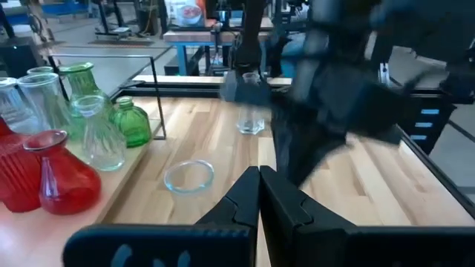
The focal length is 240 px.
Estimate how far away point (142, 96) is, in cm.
73.1
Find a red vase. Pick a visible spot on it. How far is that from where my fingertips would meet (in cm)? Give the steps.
Where the fingertips would meet: at (261, 177), depth: about 11.0 cm
Red vase: at (70, 190), depth: about 28.7 cm
Forward = object depth - fingertip depth = 28.7 - 11.0 = 17.7 cm
Right of the fingertips: about -21.4 cm
Down from the fingertips: about 4.7 cm
Straight-line distance = sqrt(forward^2 + right^2 + down^2) = sqrt(17.7^2 + (-21.4)^2 + 4.7^2) = 28.2 cm
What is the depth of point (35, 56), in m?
2.920
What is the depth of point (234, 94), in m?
0.192
